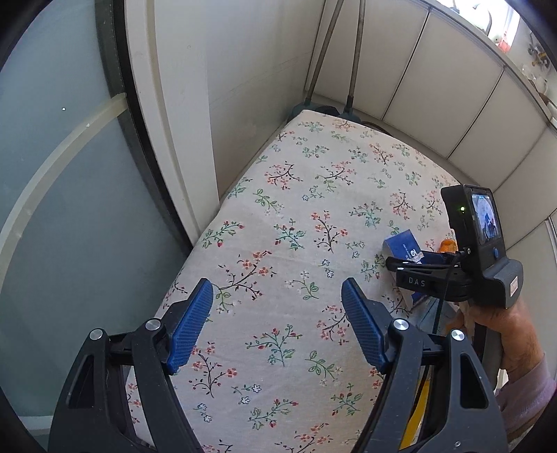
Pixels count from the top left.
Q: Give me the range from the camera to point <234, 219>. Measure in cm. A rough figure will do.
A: 26 cm
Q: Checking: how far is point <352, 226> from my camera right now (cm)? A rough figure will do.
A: 28 cm
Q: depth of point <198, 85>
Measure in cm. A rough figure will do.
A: 14 cm
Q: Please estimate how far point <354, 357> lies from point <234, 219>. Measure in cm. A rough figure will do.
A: 22 cm
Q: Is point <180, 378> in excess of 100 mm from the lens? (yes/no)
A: Yes
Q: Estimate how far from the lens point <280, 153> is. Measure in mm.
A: 336 mm
